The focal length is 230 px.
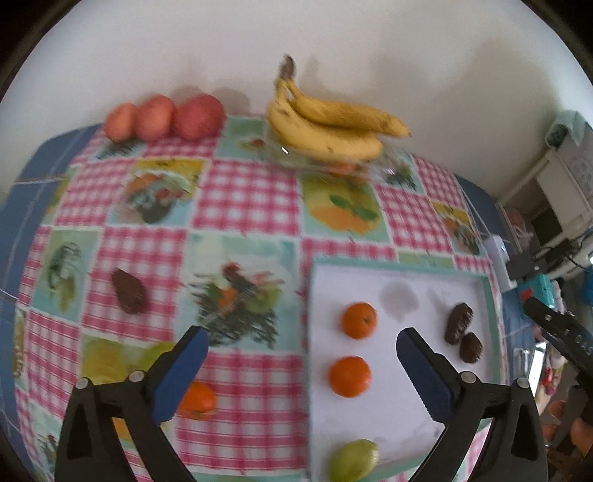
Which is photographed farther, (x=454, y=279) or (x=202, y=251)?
(x=454, y=279)

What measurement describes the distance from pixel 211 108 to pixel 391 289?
347mm

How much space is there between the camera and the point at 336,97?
31.8 cm

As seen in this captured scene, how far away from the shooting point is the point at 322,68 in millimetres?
270

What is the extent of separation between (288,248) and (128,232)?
190 mm

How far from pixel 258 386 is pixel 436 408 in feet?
0.530

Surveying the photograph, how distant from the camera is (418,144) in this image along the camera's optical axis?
390 mm

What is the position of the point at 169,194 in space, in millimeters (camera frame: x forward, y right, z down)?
(238, -160, -81)

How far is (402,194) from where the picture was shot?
339mm

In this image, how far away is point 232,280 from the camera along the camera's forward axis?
218 millimetres

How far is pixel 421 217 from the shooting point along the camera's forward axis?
0.318 metres

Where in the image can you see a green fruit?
(353, 460)

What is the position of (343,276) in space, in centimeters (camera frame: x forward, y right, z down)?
(24.2, 4.6, 1.7)

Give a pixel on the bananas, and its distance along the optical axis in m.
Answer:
(333, 126), 0.276 m

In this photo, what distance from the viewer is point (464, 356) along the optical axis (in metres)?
0.219

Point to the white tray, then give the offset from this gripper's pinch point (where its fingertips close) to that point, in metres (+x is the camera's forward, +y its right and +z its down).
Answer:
[407, 426], offset (0.054, 0.121, 0.152)

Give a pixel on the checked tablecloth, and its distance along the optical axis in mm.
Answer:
[245,193], 261 mm

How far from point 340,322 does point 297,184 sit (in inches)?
7.18

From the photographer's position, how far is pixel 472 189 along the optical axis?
0.439 meters

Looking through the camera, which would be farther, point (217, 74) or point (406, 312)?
point (217, 74)

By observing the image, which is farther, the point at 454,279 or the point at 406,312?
the point at 454,279
